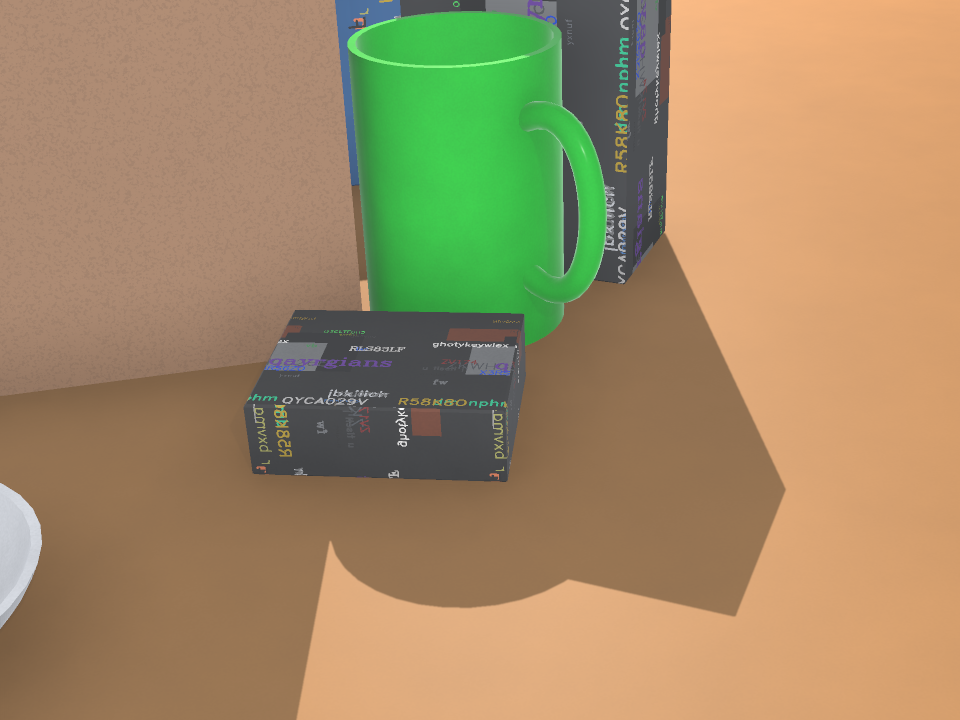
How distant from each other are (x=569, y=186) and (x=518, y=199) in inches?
2.73

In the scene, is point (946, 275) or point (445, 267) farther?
point (946, 275)

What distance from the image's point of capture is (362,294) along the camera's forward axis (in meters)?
0.575

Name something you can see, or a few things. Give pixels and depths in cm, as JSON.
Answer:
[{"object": "mug", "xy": [471, 167], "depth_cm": 48.6}]

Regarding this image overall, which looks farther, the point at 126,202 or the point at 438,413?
the point at 126,202

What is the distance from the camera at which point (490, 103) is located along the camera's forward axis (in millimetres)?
476

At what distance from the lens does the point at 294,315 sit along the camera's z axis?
19.58 inches

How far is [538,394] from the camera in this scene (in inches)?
19.44

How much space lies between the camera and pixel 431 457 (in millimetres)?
441

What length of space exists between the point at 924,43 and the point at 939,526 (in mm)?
554

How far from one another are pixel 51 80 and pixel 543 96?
17.1cm

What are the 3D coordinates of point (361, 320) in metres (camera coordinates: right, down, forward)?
(-0.043, -0.014, 0.492)

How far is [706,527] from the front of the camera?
417 mm

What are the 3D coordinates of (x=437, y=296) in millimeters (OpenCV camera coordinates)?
(-16, -24, 511)

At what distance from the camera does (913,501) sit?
42.5 centimetres

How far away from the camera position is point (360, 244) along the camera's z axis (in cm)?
62.3

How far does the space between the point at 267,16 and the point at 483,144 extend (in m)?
0.087

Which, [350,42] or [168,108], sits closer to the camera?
[168,108]
